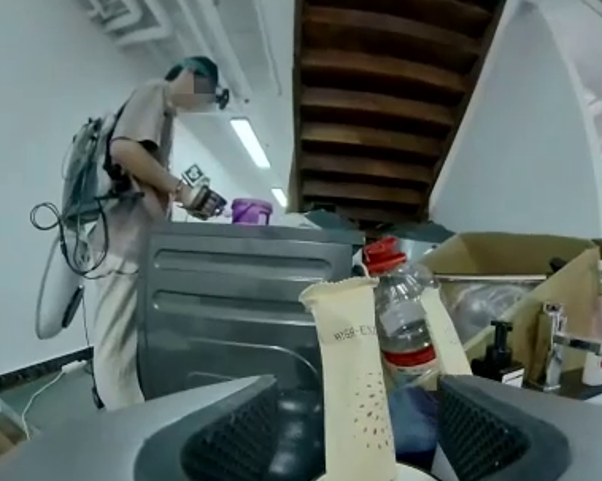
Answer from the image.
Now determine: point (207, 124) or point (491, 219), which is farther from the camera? Point (207, 124).
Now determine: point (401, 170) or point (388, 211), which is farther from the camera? Point (388, 211).
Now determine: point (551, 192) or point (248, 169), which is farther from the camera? Point (248, 169).
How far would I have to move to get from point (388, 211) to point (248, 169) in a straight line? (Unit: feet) Roughly 7.0 ft.
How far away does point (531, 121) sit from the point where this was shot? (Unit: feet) Roughly 2.9 ft.
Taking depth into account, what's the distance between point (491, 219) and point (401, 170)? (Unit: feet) Roughly 3.1 ft.
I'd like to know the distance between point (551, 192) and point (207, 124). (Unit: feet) Roughly 10.2 ft.
